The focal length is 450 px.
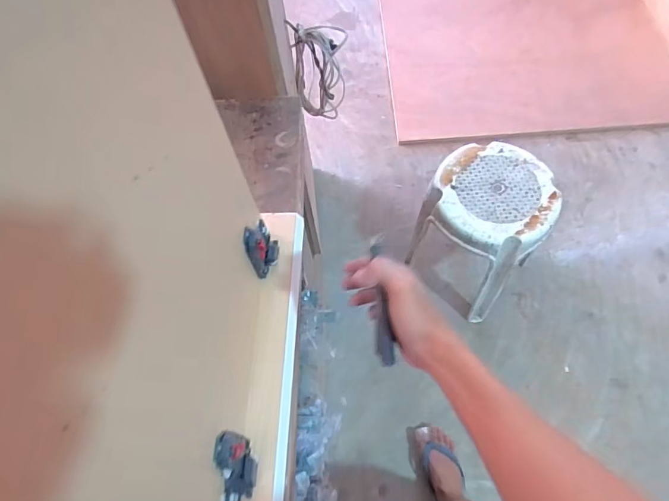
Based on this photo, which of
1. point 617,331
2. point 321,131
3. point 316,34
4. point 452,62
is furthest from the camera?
point 452,62

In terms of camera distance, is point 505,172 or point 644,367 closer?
point 505,172

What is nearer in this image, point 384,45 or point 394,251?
point 394,251

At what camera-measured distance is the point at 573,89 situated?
208.5 cm

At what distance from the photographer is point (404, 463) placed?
4.168 ft

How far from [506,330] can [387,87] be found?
3.833ft

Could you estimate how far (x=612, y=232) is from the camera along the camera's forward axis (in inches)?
63.67

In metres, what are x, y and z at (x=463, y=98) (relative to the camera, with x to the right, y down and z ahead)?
(0.582, -0.686, 2.040)

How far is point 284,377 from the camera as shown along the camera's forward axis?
565 millimetres

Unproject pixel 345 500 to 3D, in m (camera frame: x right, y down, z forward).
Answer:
(0.032, 0.727, 1.319)

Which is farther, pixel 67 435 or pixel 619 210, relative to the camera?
pixel 619 210

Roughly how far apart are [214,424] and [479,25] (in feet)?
7.728

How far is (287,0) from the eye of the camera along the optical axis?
237.8 cm

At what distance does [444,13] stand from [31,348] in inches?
99.80

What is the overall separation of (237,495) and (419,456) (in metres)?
0.913

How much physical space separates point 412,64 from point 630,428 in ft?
5.555

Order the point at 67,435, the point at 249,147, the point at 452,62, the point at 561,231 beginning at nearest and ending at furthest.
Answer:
the point at 67,435 → the point at 249,147 → the point at 561,231 → the point at 452,62

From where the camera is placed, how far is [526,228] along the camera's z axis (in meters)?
1.117

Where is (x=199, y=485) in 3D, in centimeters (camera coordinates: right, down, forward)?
(-13.6, 23.8, 45.9)

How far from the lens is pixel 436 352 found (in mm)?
419

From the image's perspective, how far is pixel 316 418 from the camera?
3.353 ft

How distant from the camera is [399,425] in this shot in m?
1.306

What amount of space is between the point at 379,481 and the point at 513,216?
0.809 metres
